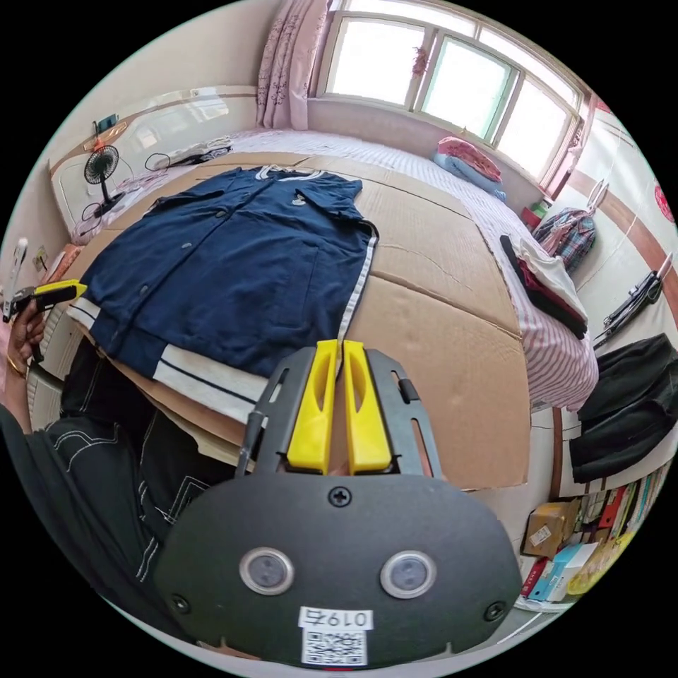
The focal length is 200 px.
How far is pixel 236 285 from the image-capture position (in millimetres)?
310

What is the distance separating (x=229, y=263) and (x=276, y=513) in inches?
15.95

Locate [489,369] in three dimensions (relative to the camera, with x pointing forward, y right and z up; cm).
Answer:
(33.2, 29.6, -5.1)

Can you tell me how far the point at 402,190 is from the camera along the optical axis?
722 millimetres

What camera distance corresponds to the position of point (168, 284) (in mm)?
289

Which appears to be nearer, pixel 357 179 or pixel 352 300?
pixel 352 300

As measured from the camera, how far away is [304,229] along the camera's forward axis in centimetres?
41.8

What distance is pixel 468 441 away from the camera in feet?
0.87

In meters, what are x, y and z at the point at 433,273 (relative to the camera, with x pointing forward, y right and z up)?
(0.432, 0.222, 0.170)

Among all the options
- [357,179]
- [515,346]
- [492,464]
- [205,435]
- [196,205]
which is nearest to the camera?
[205,435]

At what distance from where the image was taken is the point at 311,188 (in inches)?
21.10

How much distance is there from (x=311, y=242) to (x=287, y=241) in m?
0.05

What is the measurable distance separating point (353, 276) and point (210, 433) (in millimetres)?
343

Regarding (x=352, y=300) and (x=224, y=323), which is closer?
(x=224, y=323)

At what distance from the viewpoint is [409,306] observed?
367 millimetres

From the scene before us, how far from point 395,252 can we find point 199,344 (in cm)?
45.3

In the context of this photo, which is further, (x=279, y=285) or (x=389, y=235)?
(x=389, y=235)

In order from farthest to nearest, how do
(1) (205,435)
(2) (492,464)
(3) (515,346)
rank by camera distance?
(3) (515,346) → (2) (492,464) → (1) (205,435)

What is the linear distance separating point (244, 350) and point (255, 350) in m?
0.02

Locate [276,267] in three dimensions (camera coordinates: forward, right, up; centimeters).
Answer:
(34.1, -12.0, 14.3)

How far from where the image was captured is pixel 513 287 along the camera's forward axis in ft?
1.67

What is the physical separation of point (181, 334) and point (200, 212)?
0.41 metres

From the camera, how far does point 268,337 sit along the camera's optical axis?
0.27 metres
